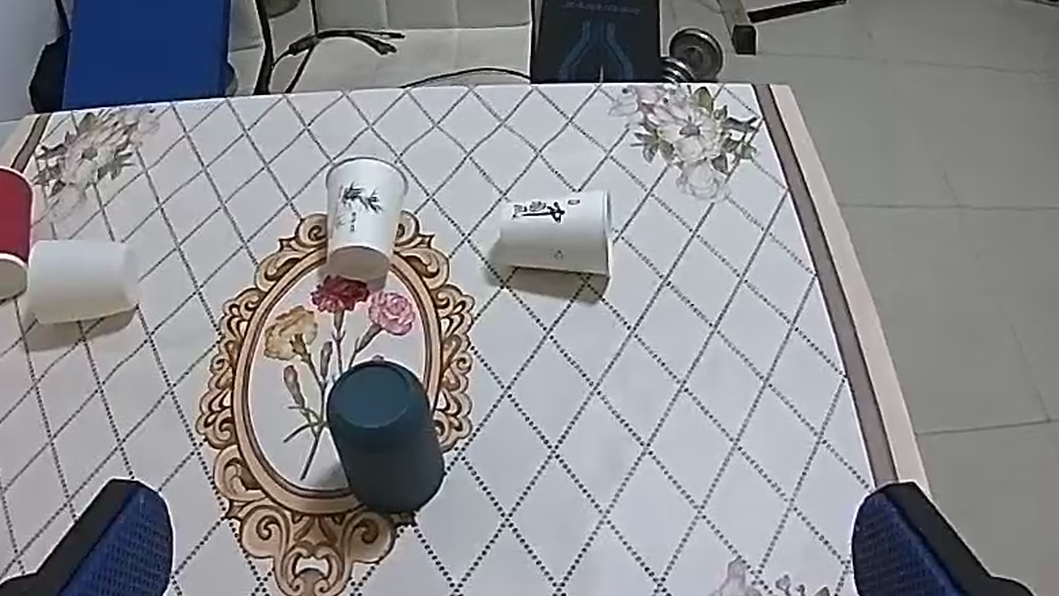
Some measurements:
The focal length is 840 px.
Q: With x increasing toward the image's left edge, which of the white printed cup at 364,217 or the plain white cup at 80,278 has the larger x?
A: the plain white cup
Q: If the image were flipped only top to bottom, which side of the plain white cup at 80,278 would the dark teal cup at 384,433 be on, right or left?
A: right
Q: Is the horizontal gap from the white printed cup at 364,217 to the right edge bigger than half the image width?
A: yes
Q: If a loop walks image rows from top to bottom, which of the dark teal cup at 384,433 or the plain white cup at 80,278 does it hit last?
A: the dark teal cup
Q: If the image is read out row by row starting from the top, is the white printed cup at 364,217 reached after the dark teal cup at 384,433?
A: no
